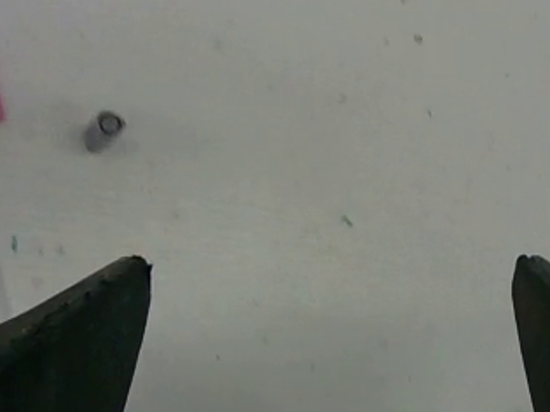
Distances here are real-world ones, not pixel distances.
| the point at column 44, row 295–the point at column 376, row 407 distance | 17 centimetres. |
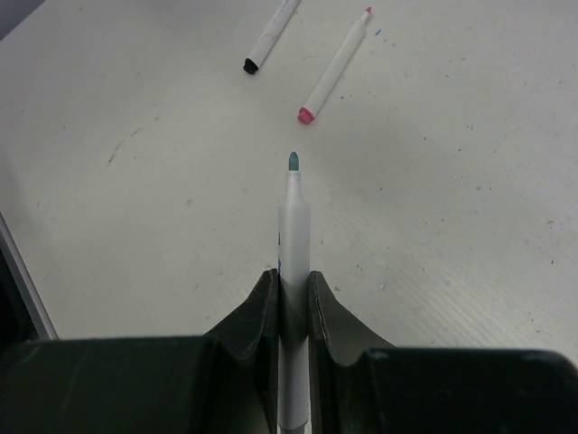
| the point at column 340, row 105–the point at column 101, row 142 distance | 22 centimetres. |
